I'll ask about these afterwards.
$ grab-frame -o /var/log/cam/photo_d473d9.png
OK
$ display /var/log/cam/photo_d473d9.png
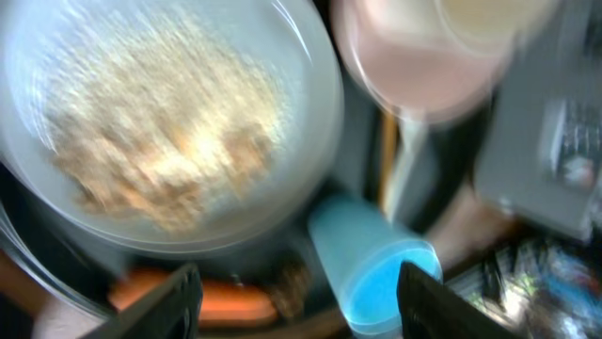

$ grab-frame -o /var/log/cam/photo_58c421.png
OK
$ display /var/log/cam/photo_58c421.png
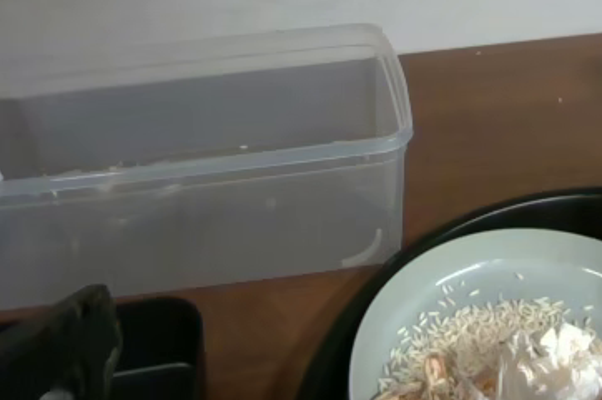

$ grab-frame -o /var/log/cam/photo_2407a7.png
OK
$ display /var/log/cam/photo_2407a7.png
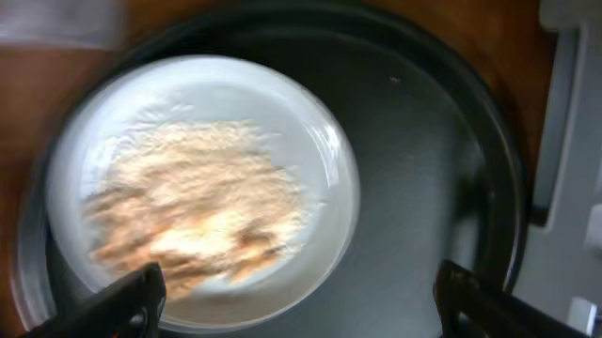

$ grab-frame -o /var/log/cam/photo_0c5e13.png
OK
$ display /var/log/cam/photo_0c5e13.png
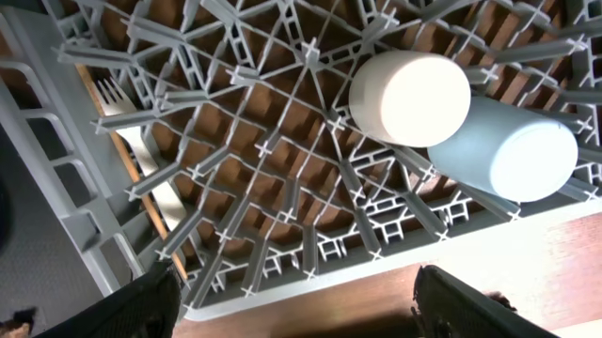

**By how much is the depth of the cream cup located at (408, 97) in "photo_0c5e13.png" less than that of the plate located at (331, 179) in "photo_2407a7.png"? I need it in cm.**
3.2

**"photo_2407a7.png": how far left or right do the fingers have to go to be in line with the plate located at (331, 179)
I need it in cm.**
right 2.2

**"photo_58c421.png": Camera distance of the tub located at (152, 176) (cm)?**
27.3

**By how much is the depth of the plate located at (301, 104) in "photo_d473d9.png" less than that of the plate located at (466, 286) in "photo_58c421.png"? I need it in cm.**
9.3

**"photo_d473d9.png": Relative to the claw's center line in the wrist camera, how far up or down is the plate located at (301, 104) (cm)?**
up 1.9

